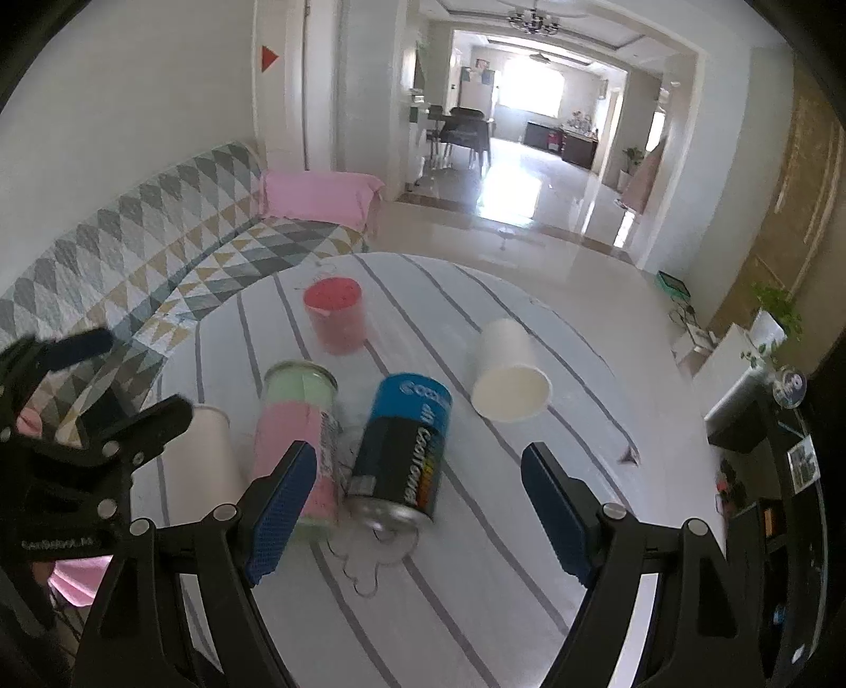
Prompt: Using column numbers that increase to the right, is the column of the pink cup at pixel x=337, y=315 the smaller number compared with the white paper cup at pixel x=506, y=371?
A) yes
B) no
Response: A

Prompt: After rotating the picture half a turn, is the pink cup at pixel x=337, y=315 on the left or right of the white paper cup at pixel x=506, y=371?
A) left
B) right
Response: B

